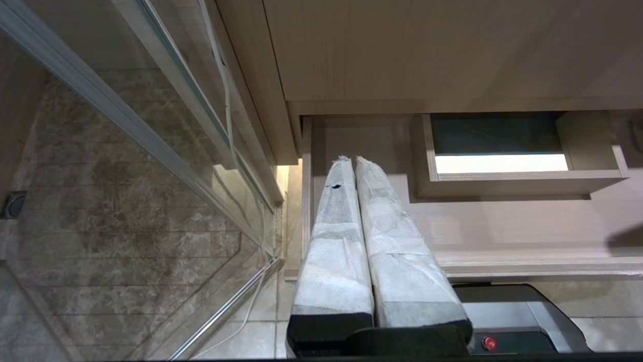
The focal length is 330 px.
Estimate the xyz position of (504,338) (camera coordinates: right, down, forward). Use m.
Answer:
(0.370, 0.320, 0.658)

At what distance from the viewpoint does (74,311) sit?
0.876 m

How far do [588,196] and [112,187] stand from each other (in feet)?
4.191

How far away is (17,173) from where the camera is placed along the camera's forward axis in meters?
1.020

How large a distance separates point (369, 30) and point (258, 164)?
37.6 centimetres

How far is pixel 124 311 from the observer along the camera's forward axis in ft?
2.859

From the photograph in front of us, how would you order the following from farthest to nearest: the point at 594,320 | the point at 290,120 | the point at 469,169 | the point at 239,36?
the point at 594,320
the point at 469,169
the point at 290,120
the point at 239,36

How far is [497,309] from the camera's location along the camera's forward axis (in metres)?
0.679

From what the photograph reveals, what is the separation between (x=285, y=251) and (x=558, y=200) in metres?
0.700

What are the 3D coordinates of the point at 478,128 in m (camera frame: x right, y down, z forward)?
(0.396, -0.132, 0.833)

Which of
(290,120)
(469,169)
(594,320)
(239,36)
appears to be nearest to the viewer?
(239,36)

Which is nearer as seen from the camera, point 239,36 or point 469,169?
point 239,36

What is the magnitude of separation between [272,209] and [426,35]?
619 millimetres

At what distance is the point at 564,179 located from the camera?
681 mm

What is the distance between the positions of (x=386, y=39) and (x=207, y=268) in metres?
0.747

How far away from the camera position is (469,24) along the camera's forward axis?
43.5 cm

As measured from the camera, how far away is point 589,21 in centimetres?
43.4

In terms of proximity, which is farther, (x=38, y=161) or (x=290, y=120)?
(x=38, y=161)

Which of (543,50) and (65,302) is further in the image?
(65,302)

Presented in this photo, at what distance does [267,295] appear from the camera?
2.960ft

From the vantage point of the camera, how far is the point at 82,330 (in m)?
0.860

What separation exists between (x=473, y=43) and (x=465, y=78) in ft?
0.275

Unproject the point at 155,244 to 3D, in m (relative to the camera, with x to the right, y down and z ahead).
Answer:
(-0.473, 0.179, 0.931)
